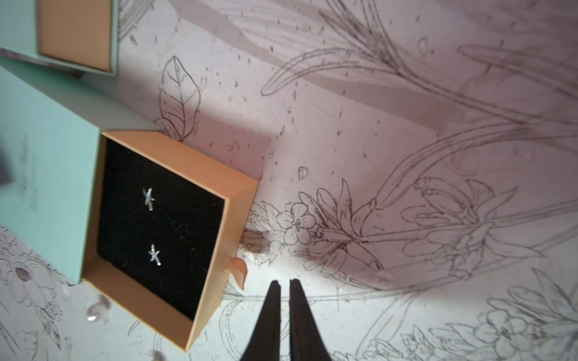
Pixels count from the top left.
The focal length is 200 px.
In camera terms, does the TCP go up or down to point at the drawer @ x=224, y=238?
up
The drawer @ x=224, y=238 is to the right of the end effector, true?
nope
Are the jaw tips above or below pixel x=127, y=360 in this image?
above
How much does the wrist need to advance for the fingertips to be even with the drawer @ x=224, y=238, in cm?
0.8
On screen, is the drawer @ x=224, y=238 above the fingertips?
yep
